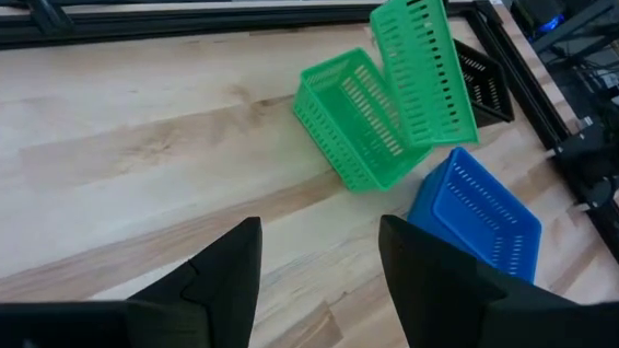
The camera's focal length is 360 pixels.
What is the distance between the camera and the blue basket at pixel x=465, y=210? Measure in cm. Format: JSON -> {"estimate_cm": 47.1}
wrist camera vertical offset from the gripper axis to the green basket at pixel x=409, y=20
Measure in cm. Format: JSON Count up as positive. -> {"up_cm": 7.5}
How far past the fingertips, in the pointing direction, is the green basket at pixel x=409, y=20? Measure in cm. Format: JSON -> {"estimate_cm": 25.7}
So is the blue basket at pixel x=465, y=210 left of the fingers, or right of them? Format: JSON -> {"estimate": "right"}
Which way to the green basket at pixel x=409, y=20 from the tool tip, left or right? Format: JSON -> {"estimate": "right"}
